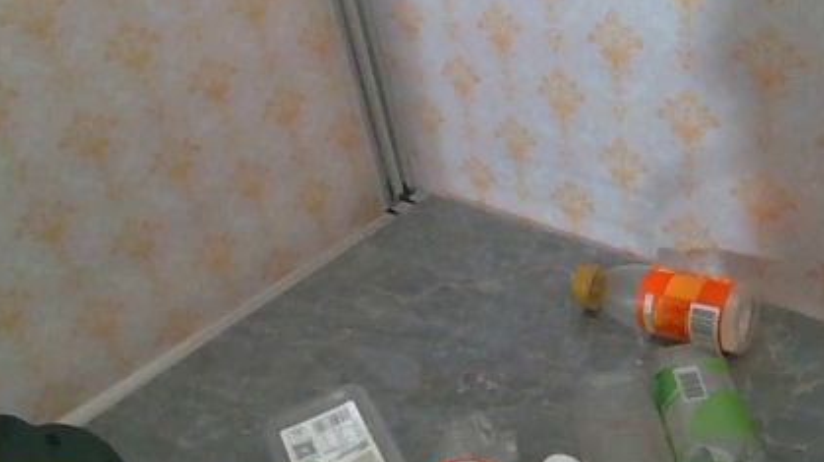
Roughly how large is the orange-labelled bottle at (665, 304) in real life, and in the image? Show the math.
Physical size: about 15.9 cm
Edges: (570, 285), (749, 321)
Size in pixels = sqrt((749 - 570)^2 + (321 - 285)^2) = 183 px
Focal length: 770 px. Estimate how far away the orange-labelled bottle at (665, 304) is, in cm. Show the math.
Depth = focal length * physical size / size in pixels = 770 * 15.9 / 183 = 66.9 cm
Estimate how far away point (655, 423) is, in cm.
52.7
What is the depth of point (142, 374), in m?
0.77
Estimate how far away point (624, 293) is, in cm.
67.8
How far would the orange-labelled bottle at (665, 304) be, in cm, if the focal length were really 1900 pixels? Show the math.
Depth = focal length * physical size / size in pixels = 1900 * 15.9 / 183 = 165.1 cm
